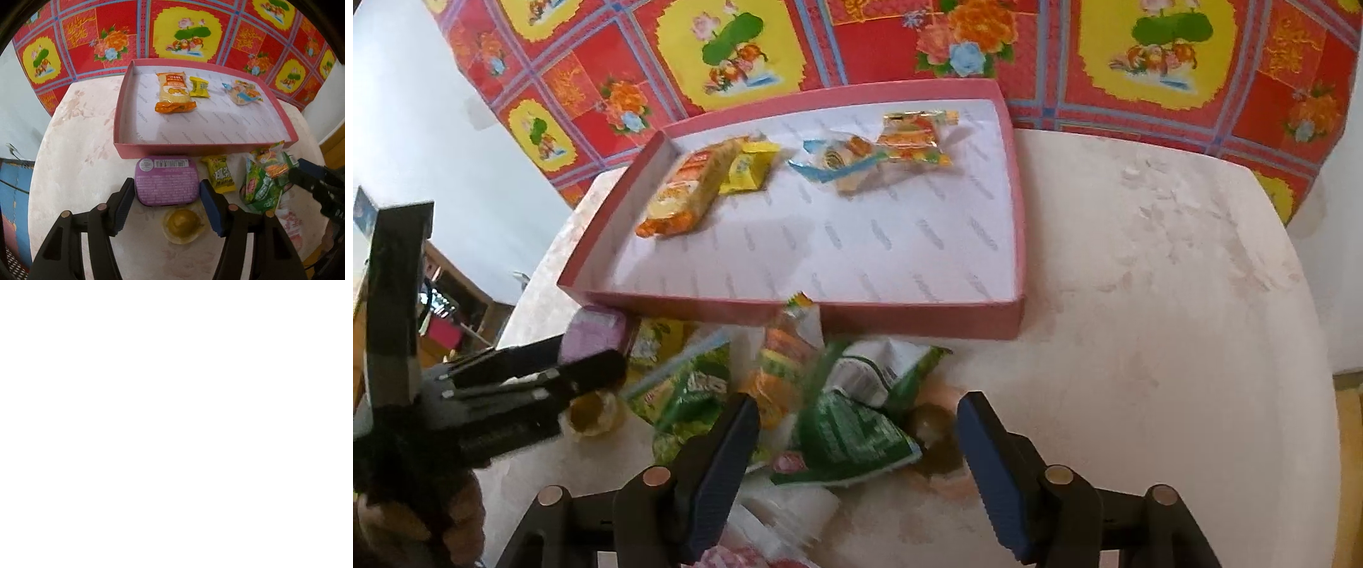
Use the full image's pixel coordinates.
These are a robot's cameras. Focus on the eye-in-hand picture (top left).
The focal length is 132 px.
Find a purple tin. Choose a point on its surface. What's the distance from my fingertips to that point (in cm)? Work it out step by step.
Where the fingertips would meet: at (167, 180), depth ≈ 13.1 cm
Purple tin: at (166, 180), depth ≈ 11.1 cm
Ahead = object depth − fingertip depth = 11.1 − 13.1 = -2.0 cm
Right of the fingertips ≈ 0.0 cm
Down from the fingertips ≈ -0.6 cm
Total distance = √(ahead² + right² + down²) = √((-2.0)² + 0.0² + (-0.6)²) = 2.1 cm
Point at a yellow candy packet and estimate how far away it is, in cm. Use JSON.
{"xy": [220, 174], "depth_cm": 12.0}
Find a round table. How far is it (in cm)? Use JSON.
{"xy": [71, 163], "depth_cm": 12.4}
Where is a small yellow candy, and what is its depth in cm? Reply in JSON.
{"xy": [199, 87], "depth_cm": 18.5}
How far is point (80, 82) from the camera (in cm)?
20.0
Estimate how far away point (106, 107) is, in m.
0.170
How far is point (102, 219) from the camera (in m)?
0.062
